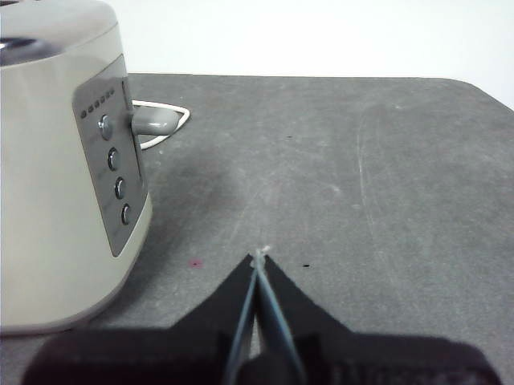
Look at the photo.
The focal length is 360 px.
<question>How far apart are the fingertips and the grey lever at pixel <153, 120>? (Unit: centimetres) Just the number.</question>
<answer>15.6</answer>
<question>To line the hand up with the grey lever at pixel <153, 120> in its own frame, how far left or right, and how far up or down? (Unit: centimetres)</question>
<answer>left 7.5; up 2.8</answer>
